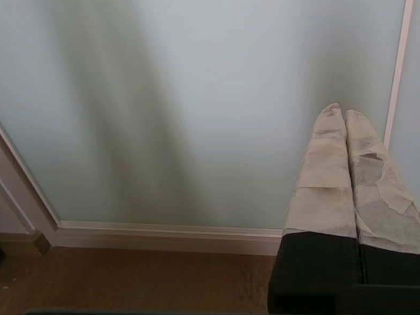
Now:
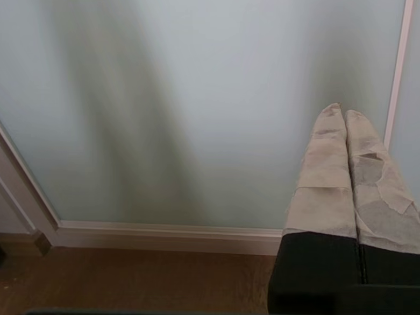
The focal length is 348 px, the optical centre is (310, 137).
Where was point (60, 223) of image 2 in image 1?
[59, 223]
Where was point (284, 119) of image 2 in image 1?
[283, 120]
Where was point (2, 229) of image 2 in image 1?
[2, 229]
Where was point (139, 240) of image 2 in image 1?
[139, 240]
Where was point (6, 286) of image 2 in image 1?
[6, 287]
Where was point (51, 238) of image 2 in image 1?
[51, 239]
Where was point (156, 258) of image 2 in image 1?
[155, 258]
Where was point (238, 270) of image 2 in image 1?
[238, 270]
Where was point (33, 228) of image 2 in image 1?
[33, 228]
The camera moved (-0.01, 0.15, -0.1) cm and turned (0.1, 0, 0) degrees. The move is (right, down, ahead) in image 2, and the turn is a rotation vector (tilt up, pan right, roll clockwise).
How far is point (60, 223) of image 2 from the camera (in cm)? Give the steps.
Match in image 1: (59, 223)
Lens distortion: small
With the camera's turn undone = (59, 223) rotated by (-0.1, 0, 0) degrees = (59, 224)
Disparity in x = 59 - 60 = -1 px, too small to triangulate
Depth: about 92.5 cm
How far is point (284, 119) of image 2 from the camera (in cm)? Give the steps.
Match in image 1: (283, 120)
Lens distortion: small
With the camera's turn undone = (283, 120) rotated by (-0.1, 0, 0) degrees = (283, 121)
Disparity in y = 121 - 119 = 2 px, too small to triangulate
Depth: about 70.1 cm
